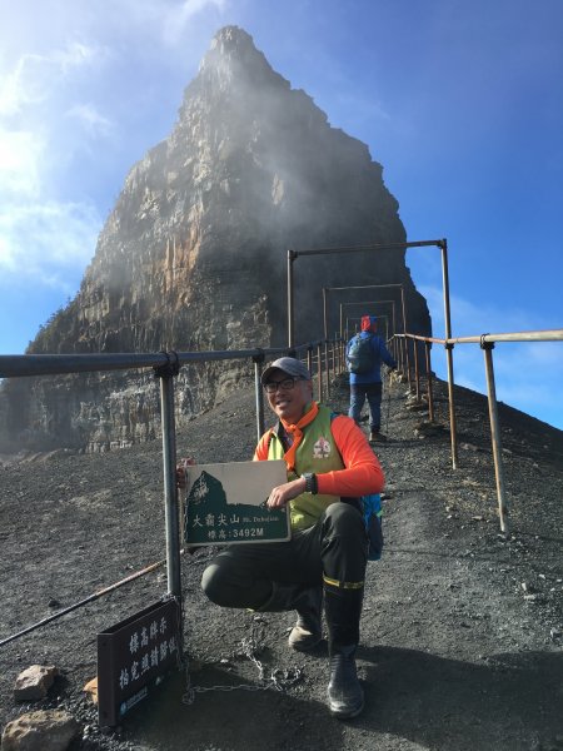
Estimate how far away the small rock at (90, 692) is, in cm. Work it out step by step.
Endpoints: (95, 676), (95, 704)
Actual span: about 10.9 cm
Span in the image = 704 - 676 = 28 px
Focal length: about 590 px
Distance = focal length * actual span / span in the image = 590 * 10.9 / 28 = 229.7 cm
